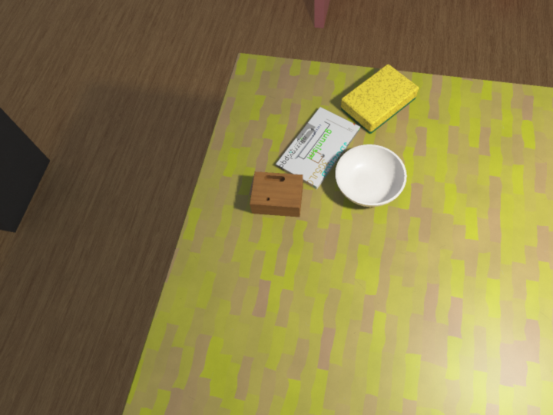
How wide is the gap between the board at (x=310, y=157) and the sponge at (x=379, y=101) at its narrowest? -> about 0.5 cm
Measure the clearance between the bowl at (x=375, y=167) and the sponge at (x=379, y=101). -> about 4.4 cm
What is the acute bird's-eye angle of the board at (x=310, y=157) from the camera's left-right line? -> about 56 deg
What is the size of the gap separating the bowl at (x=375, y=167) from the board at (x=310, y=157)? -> about 1.9 cm
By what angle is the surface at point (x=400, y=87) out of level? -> about 0 deg
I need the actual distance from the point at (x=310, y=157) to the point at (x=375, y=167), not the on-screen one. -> about 10.8 cm
